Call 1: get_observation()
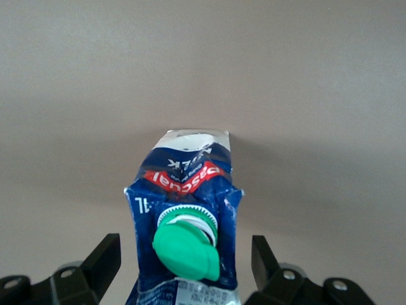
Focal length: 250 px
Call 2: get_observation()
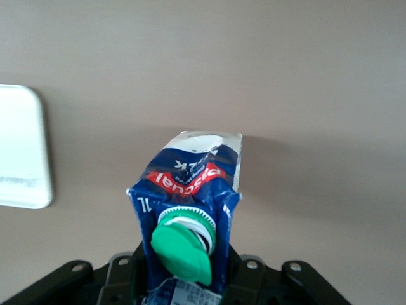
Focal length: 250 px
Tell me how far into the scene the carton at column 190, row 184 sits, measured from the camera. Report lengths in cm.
~12.8 centimetres
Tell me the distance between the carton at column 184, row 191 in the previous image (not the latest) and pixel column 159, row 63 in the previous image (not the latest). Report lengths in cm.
~19.8 centimetres
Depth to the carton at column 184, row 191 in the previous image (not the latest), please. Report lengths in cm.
~13.5 centimetres
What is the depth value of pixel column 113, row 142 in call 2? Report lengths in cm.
~40.0 centimetres
